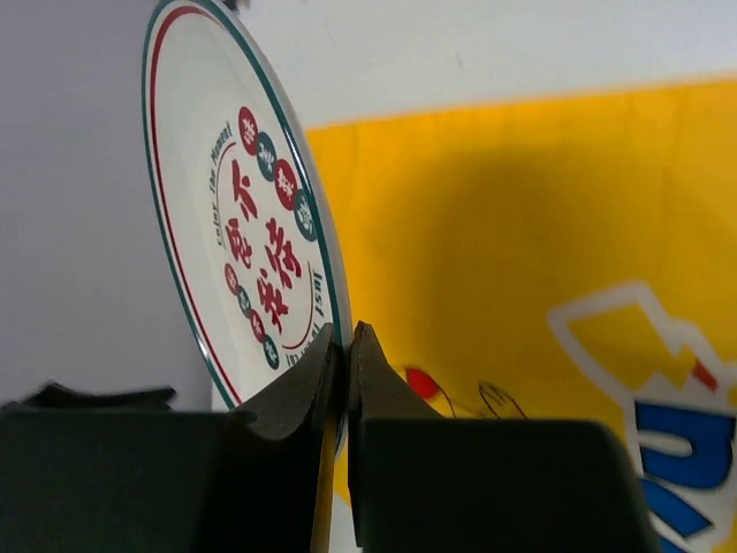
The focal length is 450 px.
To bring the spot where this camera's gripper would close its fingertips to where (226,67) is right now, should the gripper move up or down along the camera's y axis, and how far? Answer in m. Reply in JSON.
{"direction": "up", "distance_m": 0.101}

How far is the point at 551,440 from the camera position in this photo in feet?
0.11

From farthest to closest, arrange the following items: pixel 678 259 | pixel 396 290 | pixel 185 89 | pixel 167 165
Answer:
pixel 396 290, pixel 167 165, pixel 678 259, pixel 185 89

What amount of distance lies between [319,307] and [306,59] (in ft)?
1.35

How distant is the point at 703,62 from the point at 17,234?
0.79 m

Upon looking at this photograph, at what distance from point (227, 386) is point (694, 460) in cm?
25.3

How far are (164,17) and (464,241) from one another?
0.23 metres

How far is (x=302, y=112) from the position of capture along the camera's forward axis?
1.672 ft

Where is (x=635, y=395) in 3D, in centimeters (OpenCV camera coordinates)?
(14.8, 6.2, 24.8)

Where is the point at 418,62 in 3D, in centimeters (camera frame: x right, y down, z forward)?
(4.0, -17.9, 36.4)

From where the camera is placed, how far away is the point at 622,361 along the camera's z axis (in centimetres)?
25.2

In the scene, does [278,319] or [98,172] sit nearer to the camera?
[278,319]

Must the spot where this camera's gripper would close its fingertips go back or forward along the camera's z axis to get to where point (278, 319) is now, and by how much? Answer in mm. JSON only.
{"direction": "forward", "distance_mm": 68}

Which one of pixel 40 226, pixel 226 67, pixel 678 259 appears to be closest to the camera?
pixel 226 67

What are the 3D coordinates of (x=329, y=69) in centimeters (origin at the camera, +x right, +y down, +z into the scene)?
(-4.0, -22.0, 46.3)

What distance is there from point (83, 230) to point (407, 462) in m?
0.79

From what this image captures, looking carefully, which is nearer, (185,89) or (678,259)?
(185,89)

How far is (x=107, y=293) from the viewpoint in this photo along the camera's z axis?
720 millimetres

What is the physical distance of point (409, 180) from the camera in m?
0.38

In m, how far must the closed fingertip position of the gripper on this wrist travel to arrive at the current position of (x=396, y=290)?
0.25

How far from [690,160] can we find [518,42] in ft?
0.44

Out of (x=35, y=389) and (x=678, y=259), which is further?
(x=35, y=389)

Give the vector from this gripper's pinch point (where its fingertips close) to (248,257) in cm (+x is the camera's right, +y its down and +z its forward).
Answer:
(-5.4, -3.0, 7.6)

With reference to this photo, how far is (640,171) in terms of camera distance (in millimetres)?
239

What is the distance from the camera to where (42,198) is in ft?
2.12

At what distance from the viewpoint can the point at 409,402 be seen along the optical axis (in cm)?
8.3

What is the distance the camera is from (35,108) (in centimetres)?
62.2
